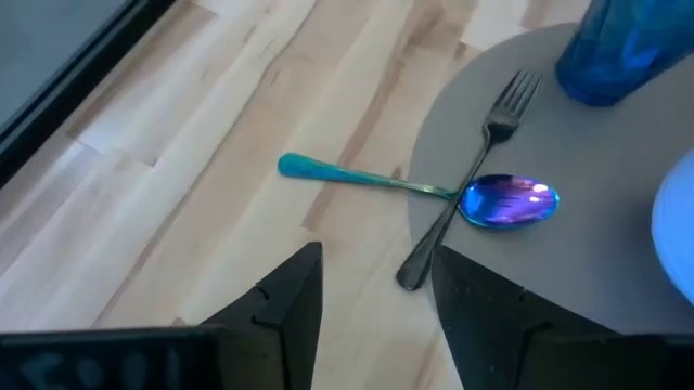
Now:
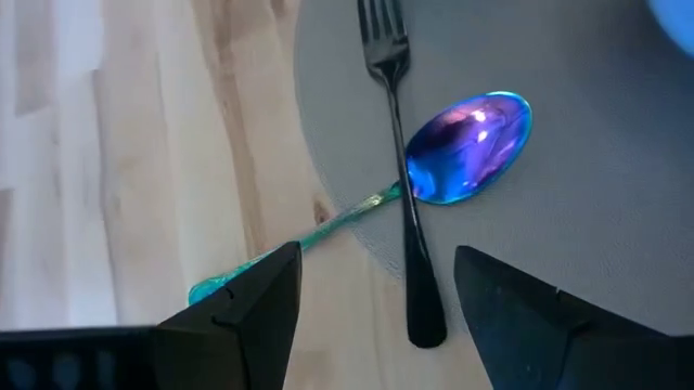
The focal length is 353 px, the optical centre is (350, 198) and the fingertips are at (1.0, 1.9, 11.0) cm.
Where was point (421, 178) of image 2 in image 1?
[472, 198]
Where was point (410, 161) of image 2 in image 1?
[471, 187]
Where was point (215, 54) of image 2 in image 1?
[403, 44]
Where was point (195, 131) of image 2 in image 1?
[358, 73]
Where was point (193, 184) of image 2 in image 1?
[334, 99]
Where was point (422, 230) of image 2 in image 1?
[447, 227]
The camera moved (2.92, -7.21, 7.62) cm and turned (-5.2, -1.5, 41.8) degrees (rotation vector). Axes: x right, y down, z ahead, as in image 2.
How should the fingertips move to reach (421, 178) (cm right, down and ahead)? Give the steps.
In image 1: (472, 198)
Lens distortion: small
Without the rotation = (472, 198) rotated by (5.2, 1.5, -41.8) degrees = (440, 82)
Parallax in y = 82 - 178 = -96 px
Pixels from centre = 82 - 198 = -116 px
Depth = (focal length * move down - pixels from centre * move ahead) / parallax = (353 * (-7.21) - (-116) * 7.62) / (-96) = (-2545.13 - (-883.92)) / (-96) = -1661.21 / (-96) = 17.3 cm
Right of the camera = (x - centre x) * depth / focal length = (421 - 350) * 17.3 / 353 = 3.5 cm
Down from the camera = (y - centre y) * depth / focal length = (178 - 198) * 17.3 / 353 = -1.0 cm
Offset = (right, down, depth) - fingertips = (3.5, -1.0, 17.3) - (1.0, 1.9, 11.0) = (2.5, -2.9, 6.3) cm
Between the fingers? no
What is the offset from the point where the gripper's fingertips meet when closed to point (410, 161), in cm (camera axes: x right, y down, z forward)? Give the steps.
In image 1: (471, 187)
Lens distortion: small
Without the rotation = (471, 187) rotated by (5.2, 1.5, -41.8) degrees = (432, 74)
Parallax in y = 74 - 161 = -87 px
Pixels from centre = 74 - 198 = -124 px
Depth = (focal length * move down - pixels from centre * move ahead) / parallax = (353 * (-7.21) - (-124) * 7.62) / (-87) = (-2545.13 - (-944.88)) / (-87) = -1600.25 / (-87) = 18.4 cm
Right of the camera = (x - centre x) * depth / focal length = (410 - 350) * 18.4 / 353 = 3.1 cm
Down from the camera = (y - centre y) * depth / focal length = (161 - 198) * 18.4 / 353 = -1.9 cm
Offset = (right, down, depth) - fingertips = (3.1, -1.9, 18.4) - (1.0, 1.9, 11.0) = (2.1, -3.8, 7.4) cm
Between the fingers? no
